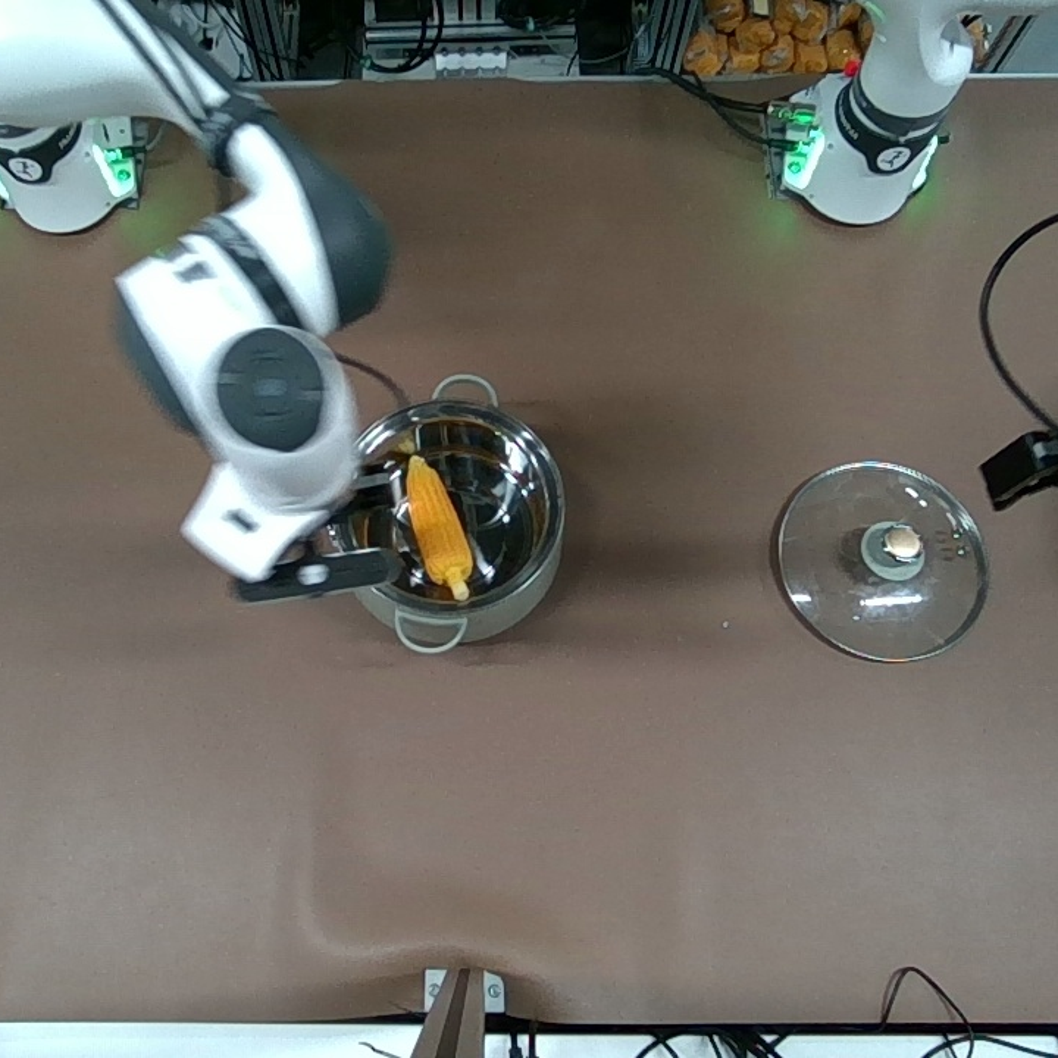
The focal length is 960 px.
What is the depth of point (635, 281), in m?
1.231
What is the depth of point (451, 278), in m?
1.232
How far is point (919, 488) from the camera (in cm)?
113.0
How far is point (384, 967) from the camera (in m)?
0.949
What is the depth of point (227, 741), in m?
1.049
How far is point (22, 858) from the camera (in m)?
1.012
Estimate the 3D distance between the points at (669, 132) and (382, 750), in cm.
90.5
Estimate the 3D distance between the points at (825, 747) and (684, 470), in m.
0.347
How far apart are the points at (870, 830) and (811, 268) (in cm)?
69.3
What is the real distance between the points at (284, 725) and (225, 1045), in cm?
31.7
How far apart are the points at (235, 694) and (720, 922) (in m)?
0.565
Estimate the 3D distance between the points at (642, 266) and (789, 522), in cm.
38.2
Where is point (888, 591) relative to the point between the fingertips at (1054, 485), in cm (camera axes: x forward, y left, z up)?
37.0, -4.5, -10.3
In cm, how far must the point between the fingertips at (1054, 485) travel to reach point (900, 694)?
40.0
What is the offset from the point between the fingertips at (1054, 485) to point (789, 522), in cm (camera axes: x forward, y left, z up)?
40.1, 5.6, -2.4
